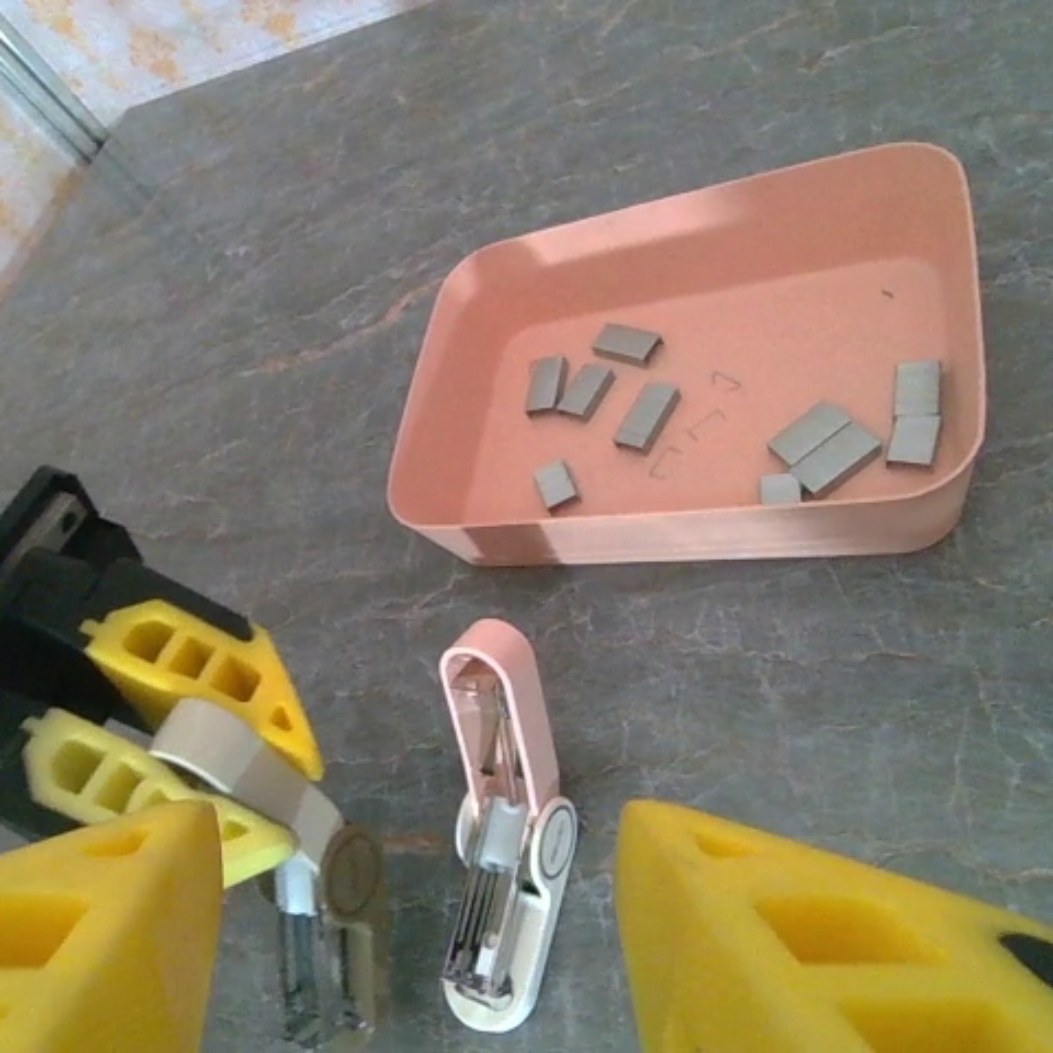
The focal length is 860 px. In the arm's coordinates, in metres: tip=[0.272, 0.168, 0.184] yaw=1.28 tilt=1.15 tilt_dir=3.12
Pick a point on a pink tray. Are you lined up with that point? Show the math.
Pink tray: pixel (672, 538)
Where the gripper would land if lowered straight down: (765, 1004)
Error right in the image ≈ 0.006 m (measured in the arm's xy plane; from this camera angle, the point appears left of the landing spot)
Error up in the image ≈ 0.123 m
Image right, in the arm's axes = (cos(yaw), sin(yaw)) = (cos(1.28), sin(1.28)) = (0.287, 0.958)
Image up, in the arm's axes = (-sin(yaw), cos(yaw)) = (-0.958, 0.287)
Move = error right · image right + error up · image up = 0.006 · (0.287, 0.958) + 0.123 · (-0.958, 0.287) = (-0.116, 0.041) m
New position = tip + move = (0.272, 0.168) + (-0.116, 0.041) = (0.156, 0.209) m
Distance to move = √((-0.116)² + 0.041²) = 0.123 m
Lined up (within 0.02 m)? 0.123 ≥ 0.02, so no
